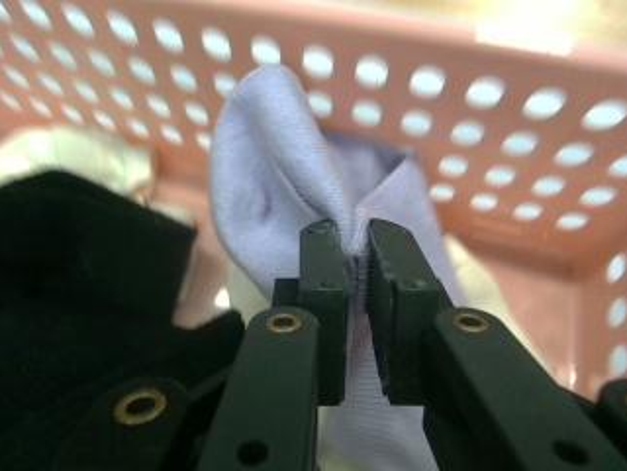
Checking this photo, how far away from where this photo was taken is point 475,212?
0.503 feet

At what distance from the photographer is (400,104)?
0.396 ft

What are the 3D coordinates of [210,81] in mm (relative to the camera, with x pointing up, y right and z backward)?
(48, -32, -132)

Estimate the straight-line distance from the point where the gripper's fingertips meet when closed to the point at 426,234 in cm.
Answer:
2.1

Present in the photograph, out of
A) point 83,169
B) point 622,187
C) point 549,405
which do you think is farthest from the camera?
point 83,169

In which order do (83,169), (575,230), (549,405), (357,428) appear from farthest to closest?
(83,169) > (575,230) > (357,428) > (549,405)

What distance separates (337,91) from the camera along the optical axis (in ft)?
0.397

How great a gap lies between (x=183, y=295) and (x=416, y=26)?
0.114 meters

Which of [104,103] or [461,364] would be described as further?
[104,103]

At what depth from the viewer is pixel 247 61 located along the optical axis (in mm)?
112

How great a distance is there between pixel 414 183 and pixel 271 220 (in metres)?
0.042

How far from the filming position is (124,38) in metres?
0.129

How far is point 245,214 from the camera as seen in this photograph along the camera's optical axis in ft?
0.398

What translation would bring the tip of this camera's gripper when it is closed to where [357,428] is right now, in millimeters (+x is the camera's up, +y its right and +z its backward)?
(-40, 0, 10)

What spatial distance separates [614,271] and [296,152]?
0.111 metres

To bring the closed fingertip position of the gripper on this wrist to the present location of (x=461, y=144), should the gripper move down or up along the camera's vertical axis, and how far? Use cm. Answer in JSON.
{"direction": "up", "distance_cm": 3.4}

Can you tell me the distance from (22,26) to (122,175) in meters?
0.057

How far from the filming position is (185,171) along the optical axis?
0.591ft

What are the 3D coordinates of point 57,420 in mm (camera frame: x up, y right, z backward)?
(-49, -67, -112)

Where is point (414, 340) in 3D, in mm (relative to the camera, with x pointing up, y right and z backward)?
(-19, 18, -76)

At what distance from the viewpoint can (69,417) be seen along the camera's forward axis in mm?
112

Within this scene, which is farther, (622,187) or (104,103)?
(104,103)

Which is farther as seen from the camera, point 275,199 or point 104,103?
point 104,103

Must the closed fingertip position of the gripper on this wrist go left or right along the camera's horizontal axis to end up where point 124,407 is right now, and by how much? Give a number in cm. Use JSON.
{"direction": "left", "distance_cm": 3.5}

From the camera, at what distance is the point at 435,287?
75 mm

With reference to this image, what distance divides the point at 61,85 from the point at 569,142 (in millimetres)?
171

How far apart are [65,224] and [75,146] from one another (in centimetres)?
5.3
